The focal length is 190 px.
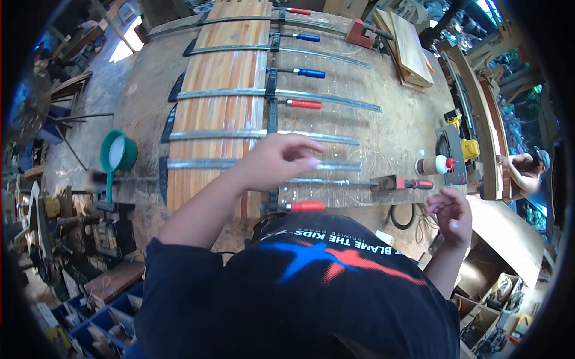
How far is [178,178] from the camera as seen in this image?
1.522 feet

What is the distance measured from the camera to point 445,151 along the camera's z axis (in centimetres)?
60.2

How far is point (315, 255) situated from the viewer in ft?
0.764

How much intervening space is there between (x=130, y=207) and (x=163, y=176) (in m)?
1.402

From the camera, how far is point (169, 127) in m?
0.456

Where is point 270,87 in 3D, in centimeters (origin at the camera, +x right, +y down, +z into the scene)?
(-3.8, -28.6, 48.6)

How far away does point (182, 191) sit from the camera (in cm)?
46.7

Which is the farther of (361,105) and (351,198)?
(351,198)

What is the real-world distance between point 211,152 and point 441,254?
64.1cm

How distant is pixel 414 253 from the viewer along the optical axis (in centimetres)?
154.9

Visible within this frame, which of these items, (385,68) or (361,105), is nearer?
(361,105)

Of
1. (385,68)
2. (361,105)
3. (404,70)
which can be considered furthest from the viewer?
(385,68)

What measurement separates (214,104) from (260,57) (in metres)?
0.225

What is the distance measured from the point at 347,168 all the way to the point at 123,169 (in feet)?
2.696

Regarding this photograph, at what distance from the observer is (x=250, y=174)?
0.901ft

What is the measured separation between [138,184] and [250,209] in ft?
1.530

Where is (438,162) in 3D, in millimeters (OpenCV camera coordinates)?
(568, -86, 494)

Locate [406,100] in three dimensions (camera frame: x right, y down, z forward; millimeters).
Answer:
(567, -391, 643)

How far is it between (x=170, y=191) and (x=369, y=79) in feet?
2.816

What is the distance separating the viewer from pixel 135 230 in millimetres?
1347

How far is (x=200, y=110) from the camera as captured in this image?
0.481 metres

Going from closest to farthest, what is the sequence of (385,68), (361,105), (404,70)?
1. (361,105)
2. (404,70)
3. (385,68)
